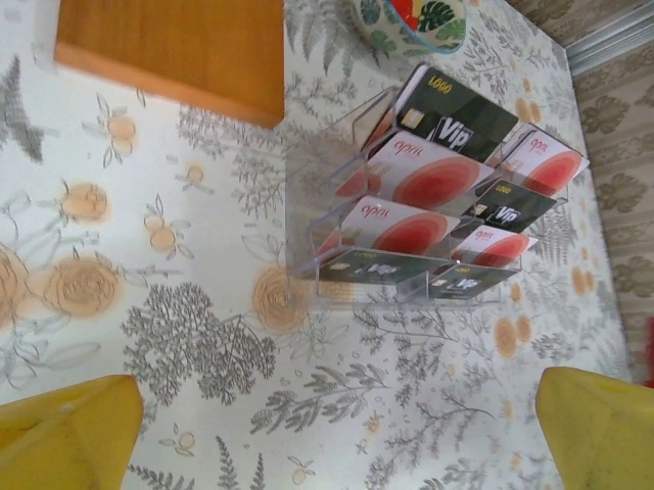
Query: Need depth of the spot at (86, 422) from the camera. (in centimetres) Number only.
Result: 7.5
Query: Need depth of the spot at (383, 270) from the camera. (in centimetres) Number only.
Result: 26.2
Query: Need depth of the spot at (450, 390) from the camera. (in centimetres) Number only.
Result: 32.9
Query: Need depth of the spot at (77, 245) from the camera. (in centimetres) Number only.
Result: 18.3
Query: Need depth of the spot at (241, 117) from the camera. (in centimetres) Number only.
Result: 24.5
Query: Need depth of the spot at (281, 48) from the camera. (in centimetres) Number only.
Result: 25.7
Query: Along the viewing direction, how far away is the spot at (300, 108)? (in centimetres) Number only.
Result: 28.3
Query: Not the pixel distance, the real one: how far is the spot at (383, 270) from the spot at (241, 117)? (in centimetres) Number only.
Result: 13.2
